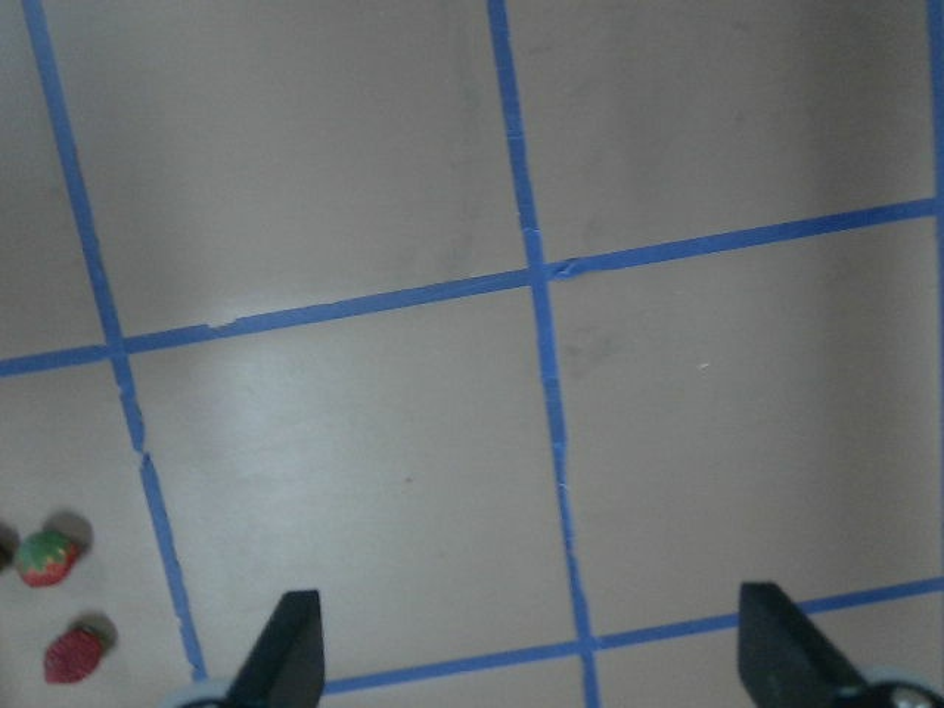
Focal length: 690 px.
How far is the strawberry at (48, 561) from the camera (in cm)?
39.6
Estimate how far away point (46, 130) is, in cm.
36.9
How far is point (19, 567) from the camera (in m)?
0.394
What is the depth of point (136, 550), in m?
0.415
